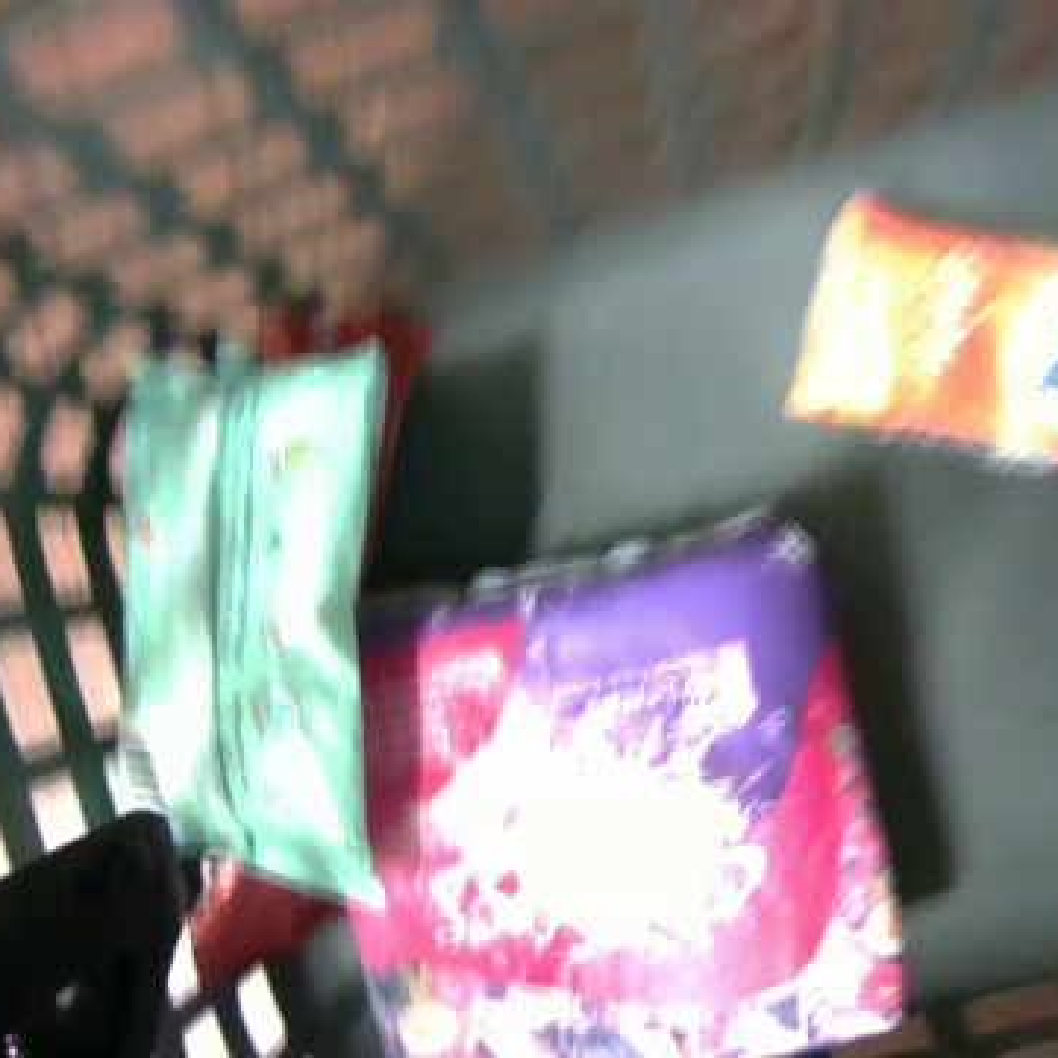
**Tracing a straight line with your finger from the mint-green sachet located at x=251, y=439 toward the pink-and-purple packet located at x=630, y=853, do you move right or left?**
Right

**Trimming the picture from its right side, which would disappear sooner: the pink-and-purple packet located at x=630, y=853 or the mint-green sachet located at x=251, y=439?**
The pink-and-purple packet

